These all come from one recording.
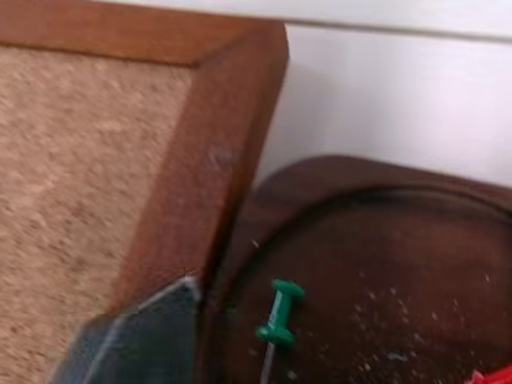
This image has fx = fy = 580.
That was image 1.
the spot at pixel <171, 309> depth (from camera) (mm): 96
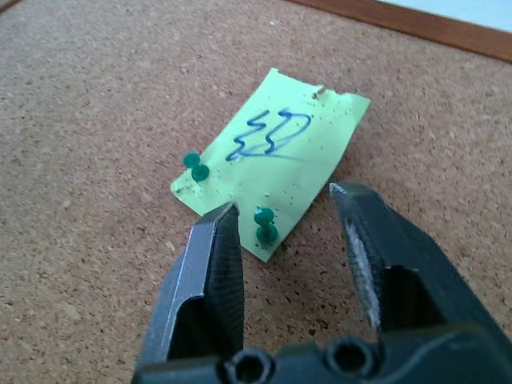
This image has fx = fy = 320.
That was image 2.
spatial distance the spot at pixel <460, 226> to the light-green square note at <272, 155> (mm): 76
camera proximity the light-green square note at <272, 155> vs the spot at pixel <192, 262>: spot at pixel <192, 262>
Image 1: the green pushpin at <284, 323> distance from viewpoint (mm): 124
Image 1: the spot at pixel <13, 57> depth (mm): 164
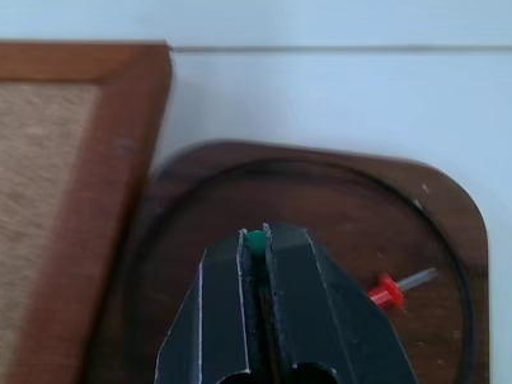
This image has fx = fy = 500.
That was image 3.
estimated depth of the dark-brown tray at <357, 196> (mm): 134
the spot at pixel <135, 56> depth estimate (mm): 159
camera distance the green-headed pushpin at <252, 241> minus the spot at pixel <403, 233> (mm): -26
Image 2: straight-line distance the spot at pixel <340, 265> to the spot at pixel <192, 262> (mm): 61
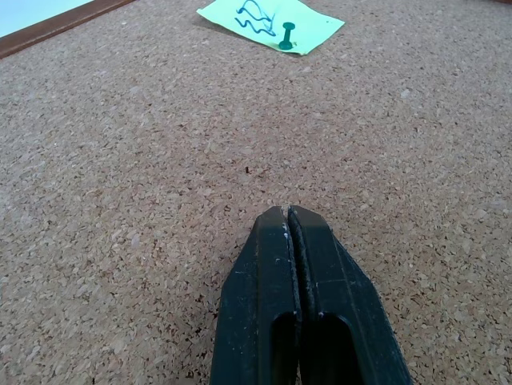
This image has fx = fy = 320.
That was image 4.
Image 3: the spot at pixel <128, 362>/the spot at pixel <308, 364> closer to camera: spot at pixel <308, 364>
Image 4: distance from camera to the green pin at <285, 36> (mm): 180
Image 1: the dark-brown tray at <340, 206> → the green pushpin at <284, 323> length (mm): 31
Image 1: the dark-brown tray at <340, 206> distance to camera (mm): 135
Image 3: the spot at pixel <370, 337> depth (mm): 67
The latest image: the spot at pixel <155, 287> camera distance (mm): 94
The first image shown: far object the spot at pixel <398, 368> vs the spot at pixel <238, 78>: spot at pixel <238, 78>
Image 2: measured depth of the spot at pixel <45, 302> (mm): 114
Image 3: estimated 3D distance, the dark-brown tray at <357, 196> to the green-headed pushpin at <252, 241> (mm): 42
